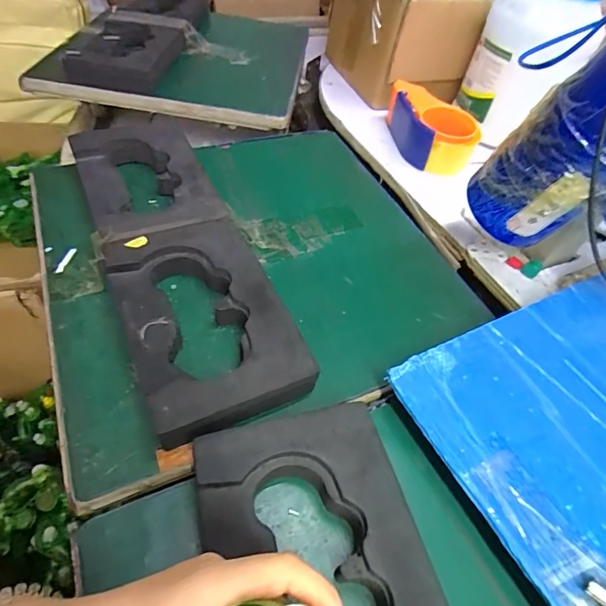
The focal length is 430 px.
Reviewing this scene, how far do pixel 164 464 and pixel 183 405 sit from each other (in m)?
0.048

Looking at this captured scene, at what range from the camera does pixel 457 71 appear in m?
0.643

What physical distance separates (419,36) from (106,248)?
1.607ft

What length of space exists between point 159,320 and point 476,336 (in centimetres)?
27.1

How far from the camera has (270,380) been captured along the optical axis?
1.071 feet

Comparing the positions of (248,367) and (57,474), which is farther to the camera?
(57,474)

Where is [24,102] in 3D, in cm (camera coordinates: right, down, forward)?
(-100.3, -72.2, 155.4)

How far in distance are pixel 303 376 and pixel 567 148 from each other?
269 millimetres

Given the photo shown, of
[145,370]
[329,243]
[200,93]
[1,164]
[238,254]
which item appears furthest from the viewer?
[1,164]

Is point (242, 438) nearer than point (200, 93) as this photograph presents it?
Yes

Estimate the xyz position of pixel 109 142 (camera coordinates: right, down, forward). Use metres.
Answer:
(-0.228, -0.188, 0.508)

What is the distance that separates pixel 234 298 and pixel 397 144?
1.176ft

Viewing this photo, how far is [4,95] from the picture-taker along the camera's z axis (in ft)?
5.182

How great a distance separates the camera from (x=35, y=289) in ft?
2.509

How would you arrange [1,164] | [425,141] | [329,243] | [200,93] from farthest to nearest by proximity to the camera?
[1,164]
[200,93]
[425,141]
[329,243]

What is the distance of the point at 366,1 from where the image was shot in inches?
24.04

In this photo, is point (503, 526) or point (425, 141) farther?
point (425, 141)

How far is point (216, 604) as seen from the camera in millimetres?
190

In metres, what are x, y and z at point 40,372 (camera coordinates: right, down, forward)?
(-0.577, 0.152, 0.951)

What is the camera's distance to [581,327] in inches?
15.48

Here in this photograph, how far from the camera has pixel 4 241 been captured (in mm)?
1060

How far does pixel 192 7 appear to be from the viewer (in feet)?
2.561

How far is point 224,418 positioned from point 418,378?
0.500 ft
